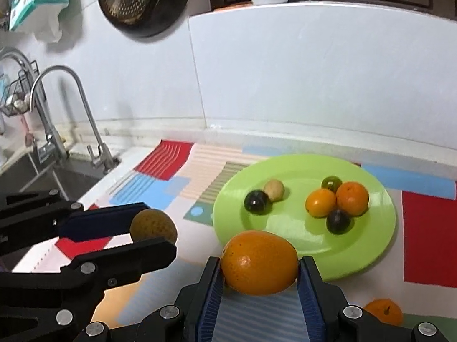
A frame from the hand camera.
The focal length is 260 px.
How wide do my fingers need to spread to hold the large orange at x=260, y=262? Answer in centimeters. 3 cm
